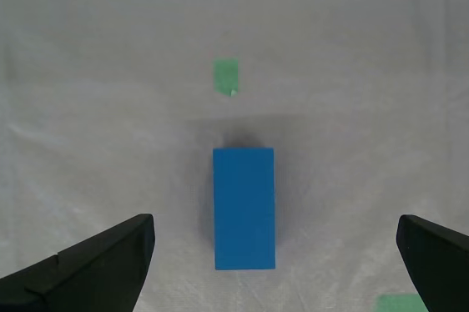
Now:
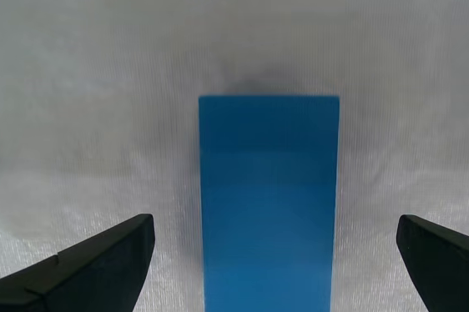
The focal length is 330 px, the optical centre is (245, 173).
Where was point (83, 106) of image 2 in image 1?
[151, 155]
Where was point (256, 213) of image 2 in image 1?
[239, 200]
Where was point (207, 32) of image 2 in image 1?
[216, 118]
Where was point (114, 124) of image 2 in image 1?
[167, 164]
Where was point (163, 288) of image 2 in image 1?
[189, 253]
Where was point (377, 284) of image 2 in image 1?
[311, 251]
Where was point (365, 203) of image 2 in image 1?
[301, 205]
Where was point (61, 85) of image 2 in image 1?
[140, 144]
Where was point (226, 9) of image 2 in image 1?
[225, 107]
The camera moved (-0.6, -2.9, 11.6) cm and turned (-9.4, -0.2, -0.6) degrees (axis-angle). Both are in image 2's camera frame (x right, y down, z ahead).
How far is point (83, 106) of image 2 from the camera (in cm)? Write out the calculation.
Same point in image 1: (151, 155)
Lens distortion: small
With the camera's turn undone = (151, 155) rotated by (9.4, 0.2, 0.6) degrees = (151, 99)
Shift in x = 151 − 83 = 68 px
Pixels from centre = 151 − 245 = -94 px
Depth = (focal length × move right − pixels from centre × move ahead) / shift = (330 × (-0.6) − (-94) × 11.6) / 68 = (-198 − (-1090.4)) / 68 = 892.4 / 68 = 13.1 cm
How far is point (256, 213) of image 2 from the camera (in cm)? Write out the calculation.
Same point in image 1: (239, 200)
Lens distortion: small
With the camera's turn undone = (239, 200) rotated by (9.4, 0.2, 0.6) degrees = (240, 146)
Shift in y = 146 − 213 = -67 px
Pixels from centre = 146 − 173 = -27 px
Depth = (focal length × move down − pixels from centre × move ahead) / shift = (330 × (-2.9) − (-27) × 11.6) / (-67) = (-957 − (-313.2)) / (-67) = -643.8 / (-67) = 9.6 cm
